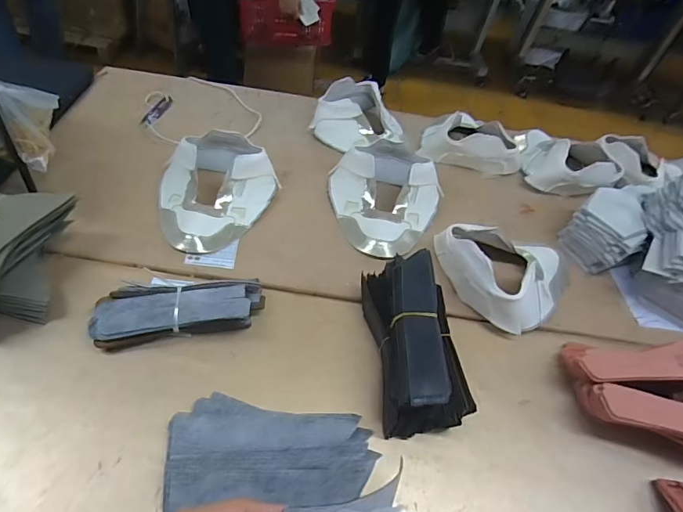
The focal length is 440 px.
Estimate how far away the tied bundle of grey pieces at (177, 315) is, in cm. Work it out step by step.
Opposite edges: (88, 328), (264, 297)
Real size ~ 22.6 cm
Size in pixels = sqrt((264 - 88)**2 + (328 - 297)**2) = 179 px
Distance from the camera = focal length * real size / size in pixels = 440 * 22.6 / 179 = 55.6 cm
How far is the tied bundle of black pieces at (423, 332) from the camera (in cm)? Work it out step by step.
Opposite edges: (393, 259), (443, 429)
Real size ~ 21.6 cm
Size in pixels = sqrt((443 - 393)**2 + (429 - 259)**2) = 177 px
Distance from the camera = focal length * real size / size in pixels = 440 * 21.6 / 177 = 53.7 cm
